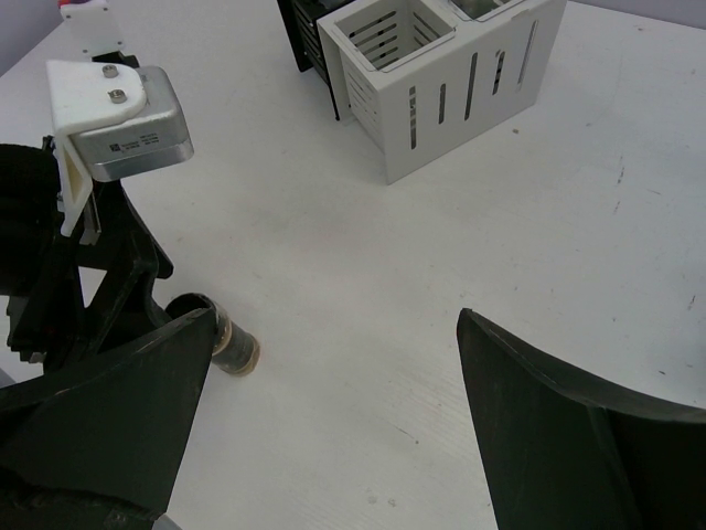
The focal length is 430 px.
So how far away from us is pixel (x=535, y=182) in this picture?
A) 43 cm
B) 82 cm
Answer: A
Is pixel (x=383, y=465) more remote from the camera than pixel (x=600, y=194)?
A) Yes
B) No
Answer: B
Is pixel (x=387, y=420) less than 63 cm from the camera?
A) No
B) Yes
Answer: B
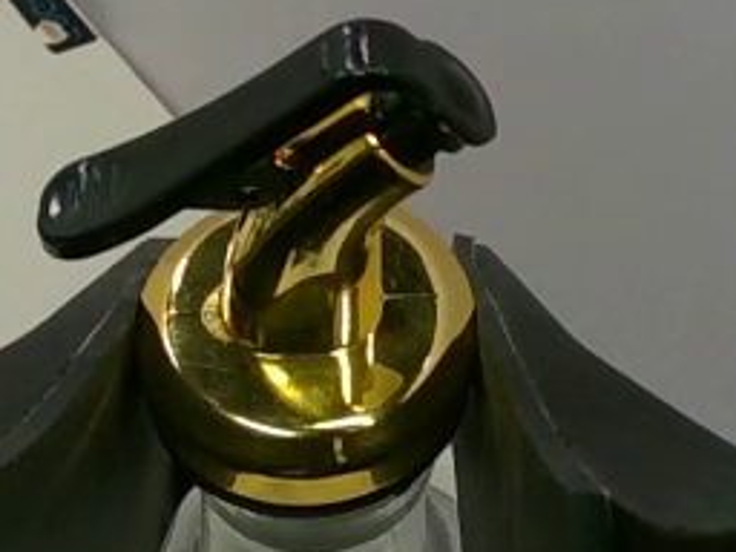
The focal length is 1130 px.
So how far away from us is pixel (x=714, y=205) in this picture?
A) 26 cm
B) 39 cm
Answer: B
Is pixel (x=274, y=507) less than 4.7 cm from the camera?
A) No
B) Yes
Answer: A
